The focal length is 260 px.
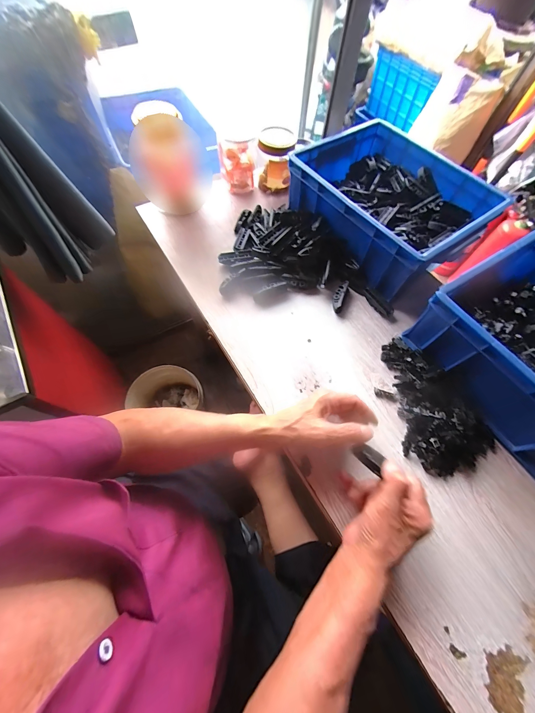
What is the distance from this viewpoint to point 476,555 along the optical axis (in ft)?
1.117

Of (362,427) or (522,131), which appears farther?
(522,131)

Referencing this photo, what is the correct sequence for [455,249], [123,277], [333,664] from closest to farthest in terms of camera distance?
[333,664] → [455,249] → [123,277]

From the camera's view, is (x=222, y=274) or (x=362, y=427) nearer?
(x=362, y=427)

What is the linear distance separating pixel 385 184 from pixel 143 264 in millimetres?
901

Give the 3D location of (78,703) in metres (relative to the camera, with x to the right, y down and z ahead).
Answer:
(-0.114, 0.209, 0.158)

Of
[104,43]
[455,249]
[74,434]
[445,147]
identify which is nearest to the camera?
[74,434]

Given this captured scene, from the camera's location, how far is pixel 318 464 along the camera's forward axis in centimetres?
37.6

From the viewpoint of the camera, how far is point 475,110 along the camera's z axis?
1209mm

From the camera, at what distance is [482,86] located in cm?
116.1

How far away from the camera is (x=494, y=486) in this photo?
379mm

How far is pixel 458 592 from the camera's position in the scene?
325mm

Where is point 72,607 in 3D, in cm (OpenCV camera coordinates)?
(-13.9, 17.8, 18.7)

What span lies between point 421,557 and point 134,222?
1.138 m

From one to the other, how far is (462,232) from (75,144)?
990mm

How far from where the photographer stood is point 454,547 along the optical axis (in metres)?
0.344

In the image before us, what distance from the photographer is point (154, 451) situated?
350 mm

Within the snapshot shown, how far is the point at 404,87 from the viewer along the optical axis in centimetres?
153.4

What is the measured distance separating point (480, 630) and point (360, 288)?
0.505 meters

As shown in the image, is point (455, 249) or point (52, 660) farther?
point (455, 249)

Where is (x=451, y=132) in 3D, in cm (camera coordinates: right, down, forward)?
(89.4, -109.0, 127.9)

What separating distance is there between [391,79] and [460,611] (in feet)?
7.809

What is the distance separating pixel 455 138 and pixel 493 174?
0.262 m
